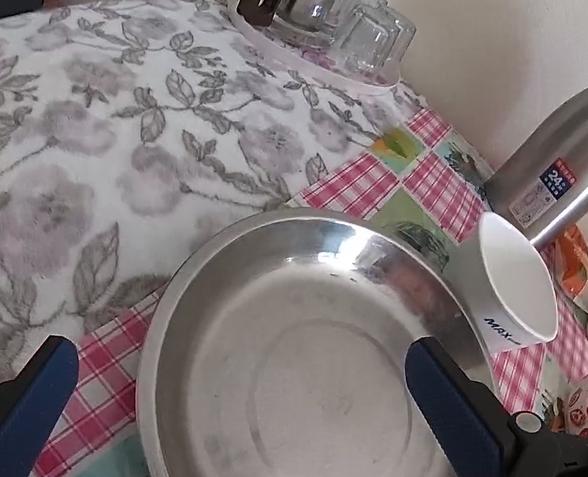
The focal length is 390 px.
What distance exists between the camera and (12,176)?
0.191 metres

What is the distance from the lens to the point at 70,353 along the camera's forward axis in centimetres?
9.2

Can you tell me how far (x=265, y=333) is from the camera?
215 mm

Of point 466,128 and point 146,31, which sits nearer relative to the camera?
point 146,31

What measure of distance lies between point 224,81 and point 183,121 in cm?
8.7

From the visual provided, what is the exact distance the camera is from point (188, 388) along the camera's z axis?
0.568 feet

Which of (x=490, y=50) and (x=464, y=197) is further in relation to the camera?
(x=490, y=50)

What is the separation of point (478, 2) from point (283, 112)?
39.9 cm

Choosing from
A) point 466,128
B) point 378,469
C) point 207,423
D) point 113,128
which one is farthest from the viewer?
point 466,128

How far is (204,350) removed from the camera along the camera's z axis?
0.189 meters

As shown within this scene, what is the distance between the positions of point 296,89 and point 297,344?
283mm

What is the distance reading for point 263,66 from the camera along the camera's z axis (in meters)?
0.398

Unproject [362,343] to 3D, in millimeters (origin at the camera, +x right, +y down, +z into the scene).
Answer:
(45, 68, 242)

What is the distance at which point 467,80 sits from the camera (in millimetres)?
537

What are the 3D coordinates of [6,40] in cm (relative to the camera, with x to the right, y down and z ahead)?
(-26.2, -18.9, 25.2)

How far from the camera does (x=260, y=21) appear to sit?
43.1 centimetres

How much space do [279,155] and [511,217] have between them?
12.46 inches

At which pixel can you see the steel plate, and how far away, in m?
[305, 401], 0.202 m
